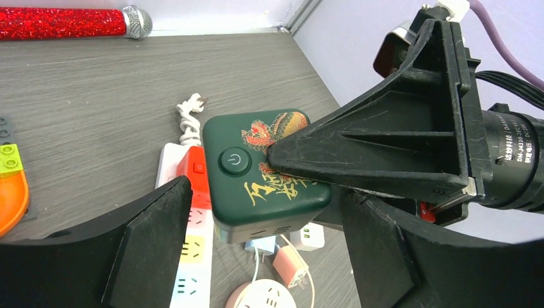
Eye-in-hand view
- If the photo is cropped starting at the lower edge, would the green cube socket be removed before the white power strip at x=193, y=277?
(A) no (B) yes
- A
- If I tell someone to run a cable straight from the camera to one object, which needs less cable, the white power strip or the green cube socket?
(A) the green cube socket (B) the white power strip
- A
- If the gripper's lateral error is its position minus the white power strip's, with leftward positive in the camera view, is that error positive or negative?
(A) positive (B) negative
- B
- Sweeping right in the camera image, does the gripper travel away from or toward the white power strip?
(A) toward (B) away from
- B
